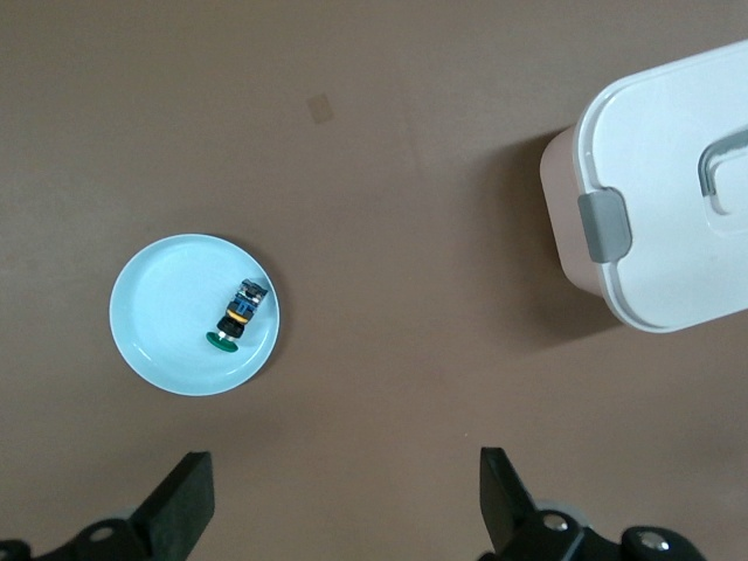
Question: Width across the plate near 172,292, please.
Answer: 0.18 m

